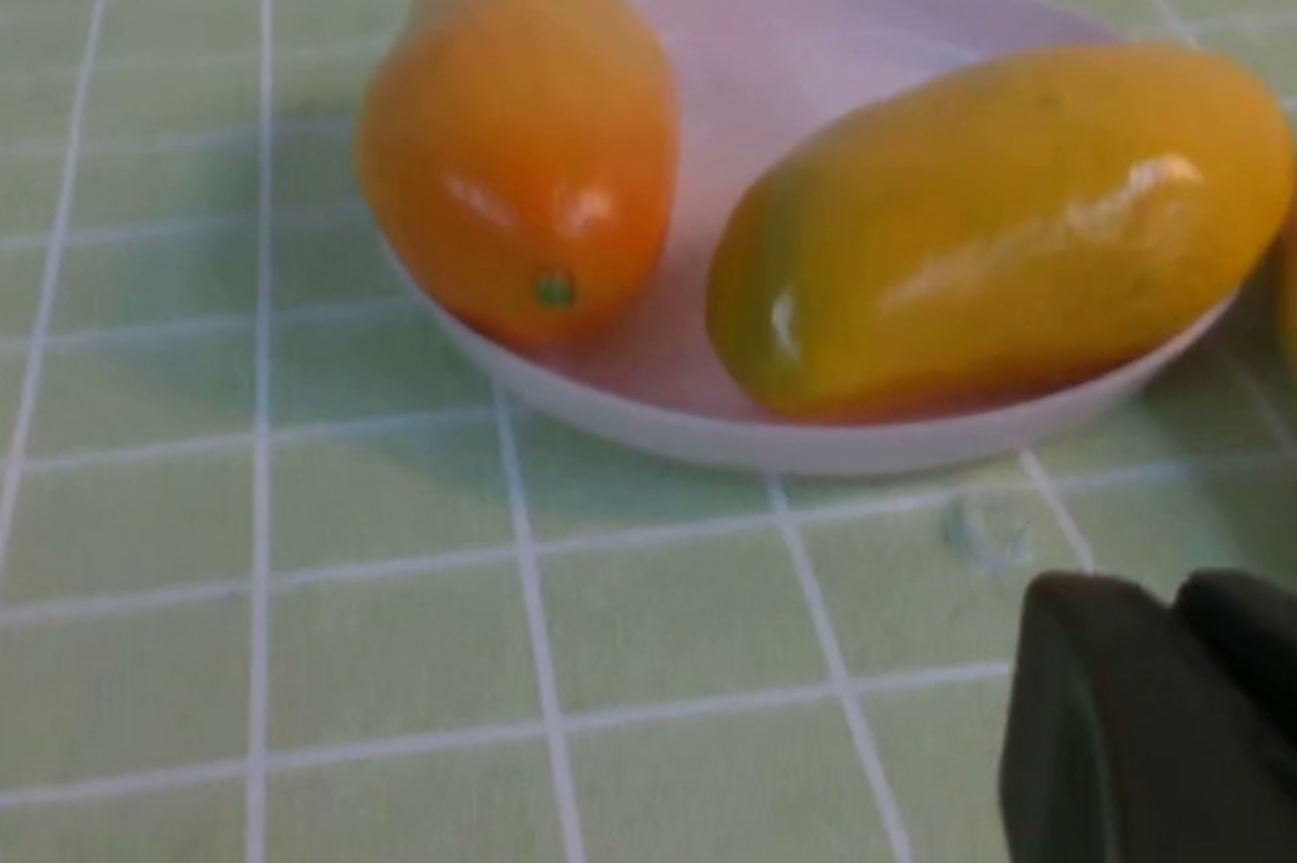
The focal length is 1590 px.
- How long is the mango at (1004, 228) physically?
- 11.2 centimetres
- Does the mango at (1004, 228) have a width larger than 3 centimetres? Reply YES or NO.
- YES
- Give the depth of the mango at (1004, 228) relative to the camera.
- 27.4 centimetres
